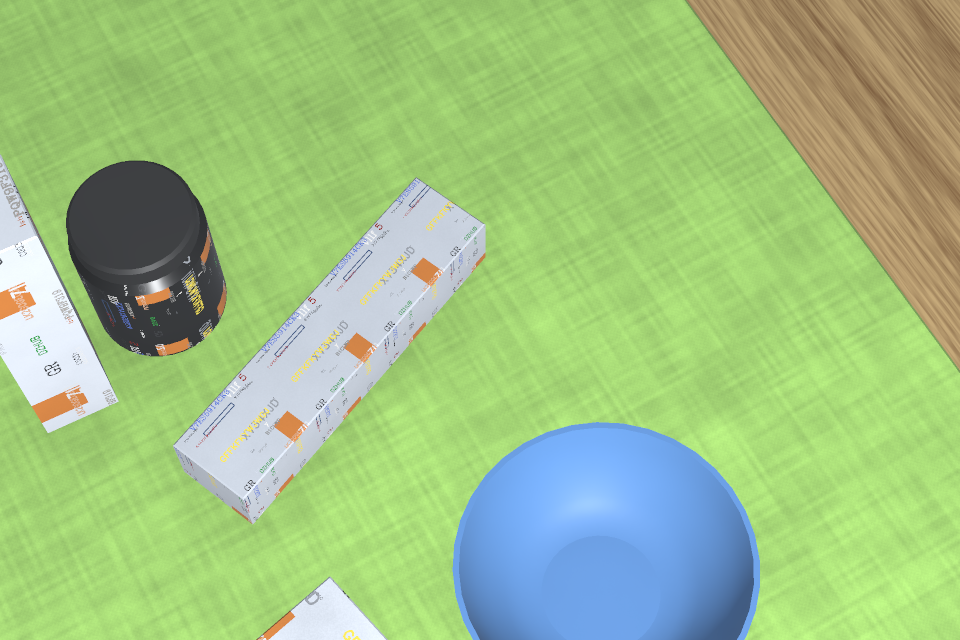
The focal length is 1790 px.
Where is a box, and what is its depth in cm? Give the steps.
Location: (332, 350)
Edges: (208, 489), (455, 205)
Size in the image = sqrt((455 - 208)^2 + (489 - 205)^2) = 376 px
Physical size ≈ 19.9 cm
Distance from the camera = focal length * physical size / size in the image = 1790 * 19.9 / 376 = 94.7 cm
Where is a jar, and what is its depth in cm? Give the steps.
Location: (146, 257)
Edges: (81, 280), (211, 236)
Size in the image = sqrt((211 - 81)^2 + (280 - 236)^2) = 137 px
Physical size ≈ 6.8 cm
Distance from the camera = focal length * physical size / size in the image = 1790 * 6.8 / 137 = 88.8 cm
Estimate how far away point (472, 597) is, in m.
0.874
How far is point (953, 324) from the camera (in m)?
1.824
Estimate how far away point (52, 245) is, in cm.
99.7
